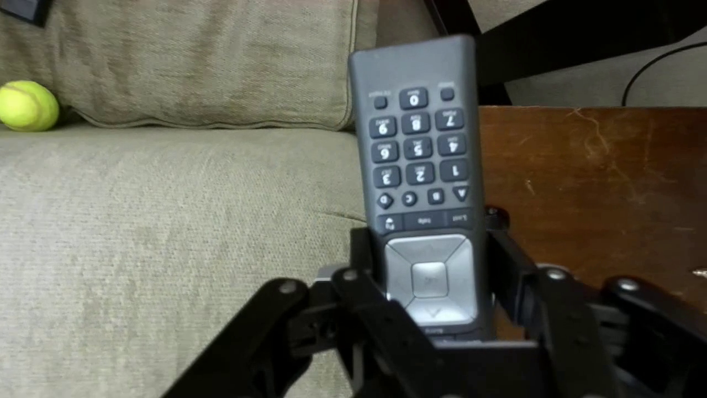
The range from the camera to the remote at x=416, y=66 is 151mm.
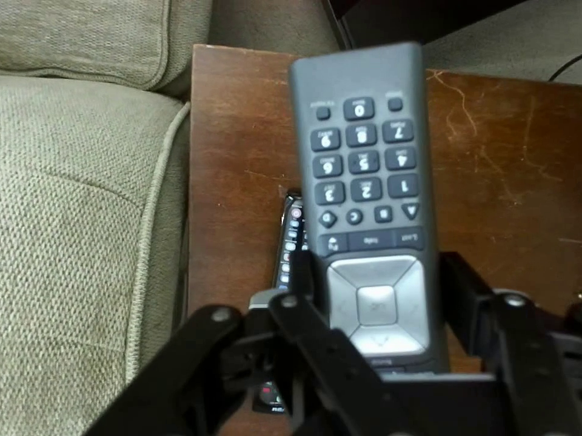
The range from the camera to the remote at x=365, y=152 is 158mm.
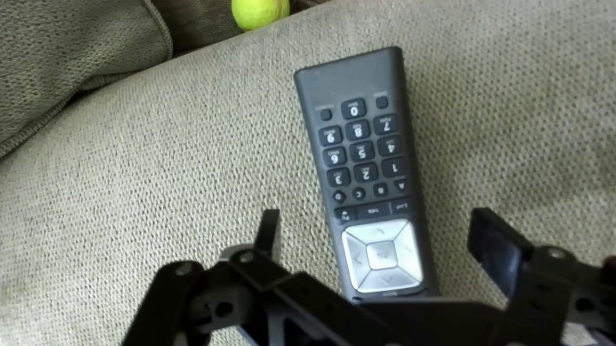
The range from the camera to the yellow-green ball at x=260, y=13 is 370mm.
